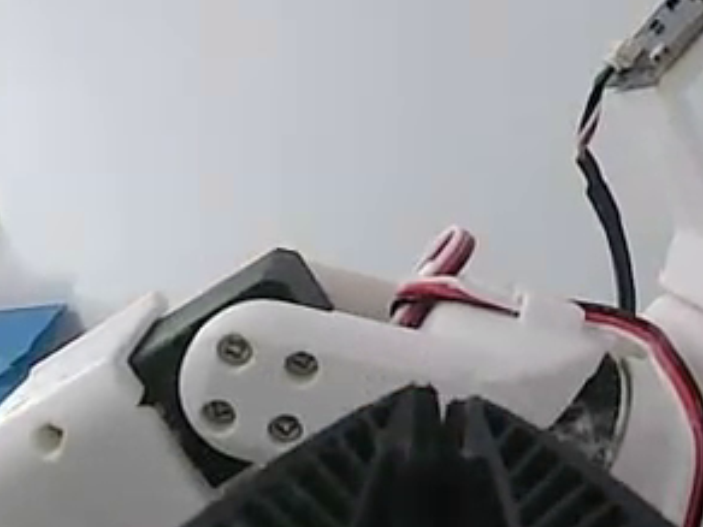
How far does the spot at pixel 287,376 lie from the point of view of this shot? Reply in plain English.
The distance from the camera to the spot at pixel 287,376 is 6.8 inches.

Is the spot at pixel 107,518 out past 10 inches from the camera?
no

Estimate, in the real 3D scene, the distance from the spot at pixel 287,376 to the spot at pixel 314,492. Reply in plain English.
As the crow flies, the spot at pixel 287,376 to the spot at pixel 314,492 is 2.4 inches.

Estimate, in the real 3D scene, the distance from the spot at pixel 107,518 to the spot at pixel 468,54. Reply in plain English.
The 3D distance between the spot at pixel 107,518 and the spot at pixel 468,54 comes to 19.7 inches.

